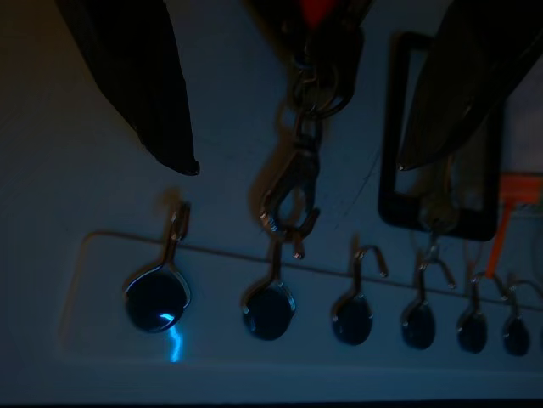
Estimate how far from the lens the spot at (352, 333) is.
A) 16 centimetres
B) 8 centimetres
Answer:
A
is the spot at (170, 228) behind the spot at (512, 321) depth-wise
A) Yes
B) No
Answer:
B
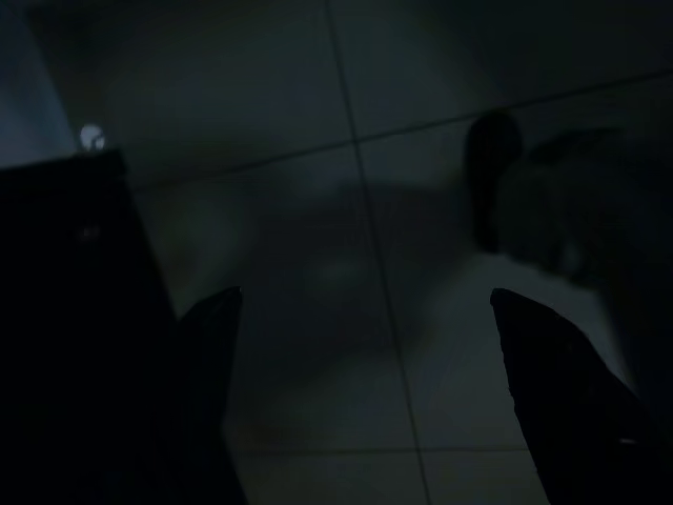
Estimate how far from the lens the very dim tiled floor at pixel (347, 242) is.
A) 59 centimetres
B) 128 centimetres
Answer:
A
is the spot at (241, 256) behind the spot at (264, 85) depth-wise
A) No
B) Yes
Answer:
B
